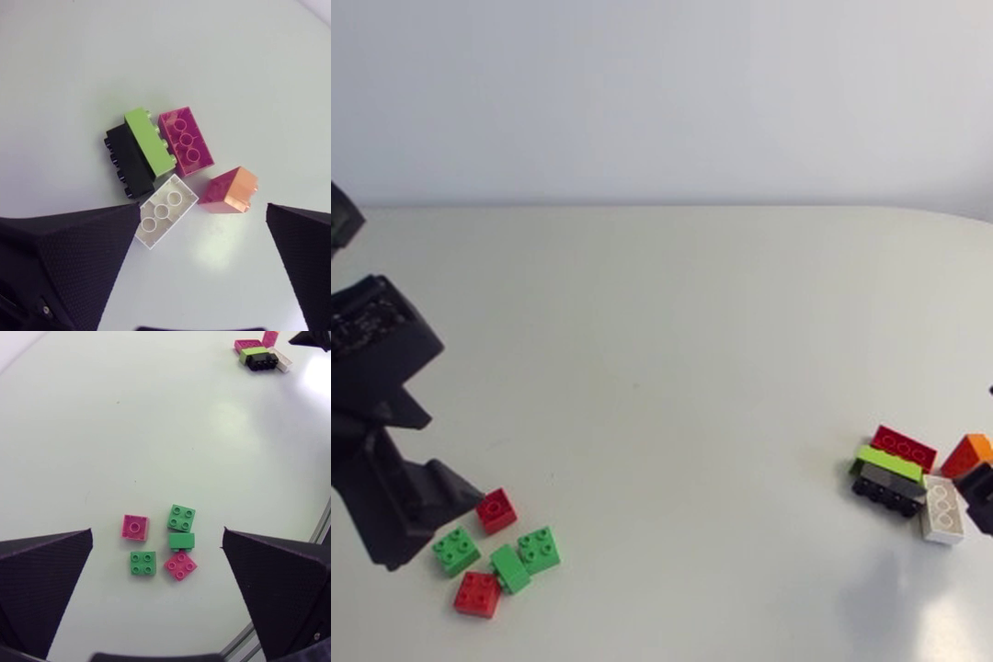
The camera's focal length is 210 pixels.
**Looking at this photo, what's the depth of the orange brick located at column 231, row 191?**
14.5 cm

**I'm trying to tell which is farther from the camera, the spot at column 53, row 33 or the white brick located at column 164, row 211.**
the spot at column 53, row 33

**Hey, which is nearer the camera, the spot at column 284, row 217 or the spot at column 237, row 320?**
the spot at column 284, row 217

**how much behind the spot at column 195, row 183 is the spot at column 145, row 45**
3.1 cm

